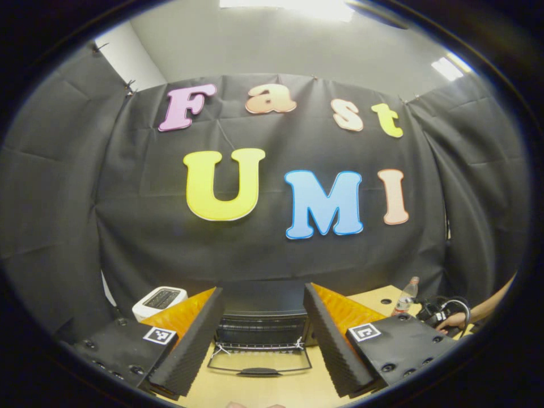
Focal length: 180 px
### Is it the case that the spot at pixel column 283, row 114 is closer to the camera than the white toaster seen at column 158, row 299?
No

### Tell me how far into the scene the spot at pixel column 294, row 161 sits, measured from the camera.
Approximately 78.3 cm

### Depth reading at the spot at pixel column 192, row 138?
Approximately 75.1 cm

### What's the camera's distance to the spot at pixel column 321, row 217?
Approximately 75.9 cm

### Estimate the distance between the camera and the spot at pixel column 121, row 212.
Approximately 64.7 cm

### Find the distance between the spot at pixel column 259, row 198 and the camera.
Approximately 74.2 cm

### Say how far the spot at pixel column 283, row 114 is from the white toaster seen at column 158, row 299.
Approximately 103.2 cm

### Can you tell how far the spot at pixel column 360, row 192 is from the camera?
Approximately 78.5 cm

